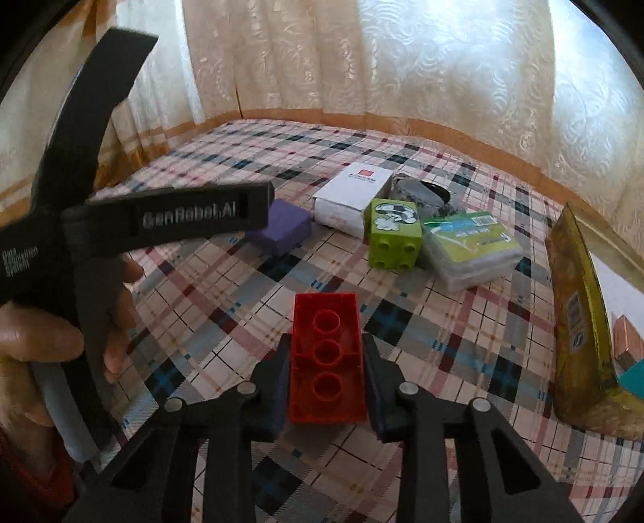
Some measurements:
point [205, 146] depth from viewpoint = 37 centimeters
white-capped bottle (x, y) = Not in this picture
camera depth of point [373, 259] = 16 centimeters
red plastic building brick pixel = [327, 358]
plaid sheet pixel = [403, 322]
